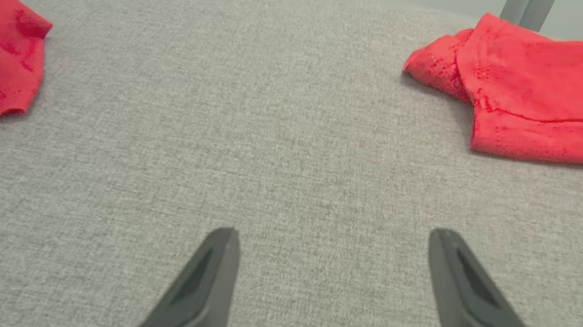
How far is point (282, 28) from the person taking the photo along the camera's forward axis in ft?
1.045

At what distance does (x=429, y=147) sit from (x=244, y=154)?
0.302ft

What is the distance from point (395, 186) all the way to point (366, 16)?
191mm

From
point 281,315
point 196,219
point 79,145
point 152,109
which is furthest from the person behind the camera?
point 152,109

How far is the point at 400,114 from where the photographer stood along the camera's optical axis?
25.5 cm

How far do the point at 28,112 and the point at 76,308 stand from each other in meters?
0.110

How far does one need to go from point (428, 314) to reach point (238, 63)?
6.84 inches

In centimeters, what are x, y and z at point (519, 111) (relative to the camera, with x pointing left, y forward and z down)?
(-11.9, 24.6, -2.7)

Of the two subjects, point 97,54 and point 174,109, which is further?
point 97,54

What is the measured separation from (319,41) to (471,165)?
0.434 feet

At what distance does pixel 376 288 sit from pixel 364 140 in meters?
0.085

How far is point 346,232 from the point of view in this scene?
190 millimetres

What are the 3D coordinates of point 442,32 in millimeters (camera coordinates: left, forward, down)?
(-112, 358, -97)

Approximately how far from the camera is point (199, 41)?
28.9 centimetres

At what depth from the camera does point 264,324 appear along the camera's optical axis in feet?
0.517

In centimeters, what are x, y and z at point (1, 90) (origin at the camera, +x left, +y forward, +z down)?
(13.0, 22.3, -3.3)

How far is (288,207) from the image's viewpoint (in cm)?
19.6

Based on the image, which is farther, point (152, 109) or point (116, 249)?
point (152, 109)

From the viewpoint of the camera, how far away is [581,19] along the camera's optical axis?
0.700 meters

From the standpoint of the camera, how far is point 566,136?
0.769 ft

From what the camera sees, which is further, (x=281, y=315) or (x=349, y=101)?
(x=349, y=101)

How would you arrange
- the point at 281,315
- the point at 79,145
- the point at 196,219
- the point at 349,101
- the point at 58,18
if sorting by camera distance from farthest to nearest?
the point at 58,18 → the point at 349,101 → the point at 79,145 → the point at 196,219 → the point at 281,315

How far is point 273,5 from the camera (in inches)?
13.68
